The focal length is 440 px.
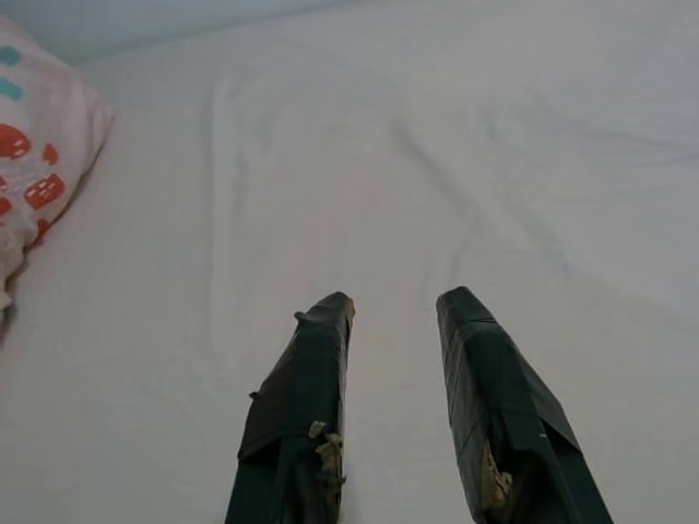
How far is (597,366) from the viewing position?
9.20 inches

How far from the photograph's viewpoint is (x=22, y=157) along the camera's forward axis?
414 mm

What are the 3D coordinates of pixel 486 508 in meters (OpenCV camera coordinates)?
(0.021, 0.039, 0.068)

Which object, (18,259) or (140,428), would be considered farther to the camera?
(18,259)

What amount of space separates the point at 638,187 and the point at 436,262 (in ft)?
0.52

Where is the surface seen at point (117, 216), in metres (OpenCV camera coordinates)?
(-0.228, -0.041, 0.435)

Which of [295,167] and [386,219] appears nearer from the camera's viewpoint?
[386,219]

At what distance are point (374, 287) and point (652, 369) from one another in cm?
16.3

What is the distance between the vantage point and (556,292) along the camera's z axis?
0.880 ft

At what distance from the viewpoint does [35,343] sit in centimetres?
34.7

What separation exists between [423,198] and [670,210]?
167 mm

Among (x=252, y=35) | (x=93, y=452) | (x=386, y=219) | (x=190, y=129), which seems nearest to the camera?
(x=93, y=452)

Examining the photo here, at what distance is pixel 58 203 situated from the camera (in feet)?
1.51

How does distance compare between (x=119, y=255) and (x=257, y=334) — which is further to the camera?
(x=119, y=255)

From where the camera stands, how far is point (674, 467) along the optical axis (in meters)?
0.20

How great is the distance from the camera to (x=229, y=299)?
1.059ft

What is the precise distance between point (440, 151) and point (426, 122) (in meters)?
0.05

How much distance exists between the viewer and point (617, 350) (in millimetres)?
237

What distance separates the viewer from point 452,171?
14.51 inches

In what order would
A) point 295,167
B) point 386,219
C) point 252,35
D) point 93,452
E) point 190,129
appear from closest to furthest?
point 93,452
point 386,219
point 295,167
point 190,129
point 252,35

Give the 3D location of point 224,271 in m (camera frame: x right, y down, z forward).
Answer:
(-0.097, 0.010, 0.346)

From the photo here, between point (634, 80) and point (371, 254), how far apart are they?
315mm

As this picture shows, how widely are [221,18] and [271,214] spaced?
23.50 inches
